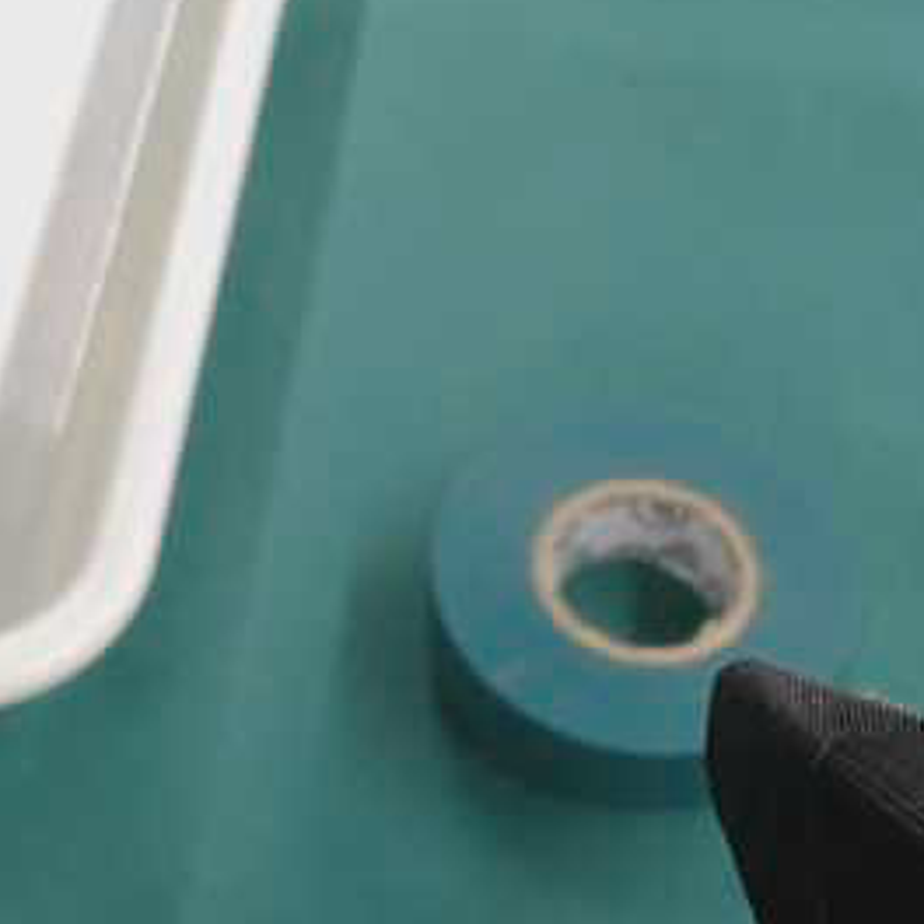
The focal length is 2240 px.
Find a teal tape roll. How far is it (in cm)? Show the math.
Position in the image: (582, 708)
Edges: (435, 612), (859, 612)
Apparent size = 859 - 435 = 424 px
True size ≈ 7.0 cm
Distance from the camera = focal length * true size / apparent size = 2240 * 7.0 / 424 = 37.0 cm
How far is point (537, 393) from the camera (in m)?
0.419
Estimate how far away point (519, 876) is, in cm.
36.1
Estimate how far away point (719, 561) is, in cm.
38.3
